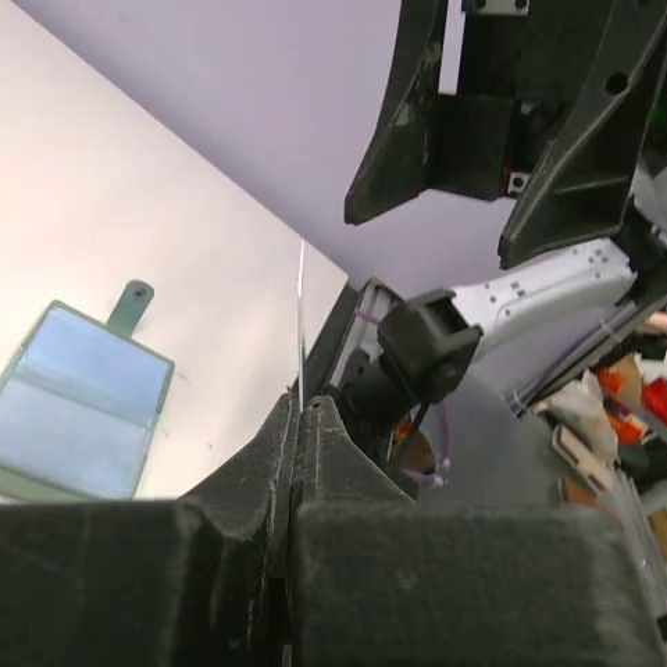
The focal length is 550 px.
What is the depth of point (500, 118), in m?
0.260
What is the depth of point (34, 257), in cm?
43.2
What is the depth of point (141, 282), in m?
0.423
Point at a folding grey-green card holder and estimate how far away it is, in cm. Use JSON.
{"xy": [61, 430], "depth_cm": 33.8}
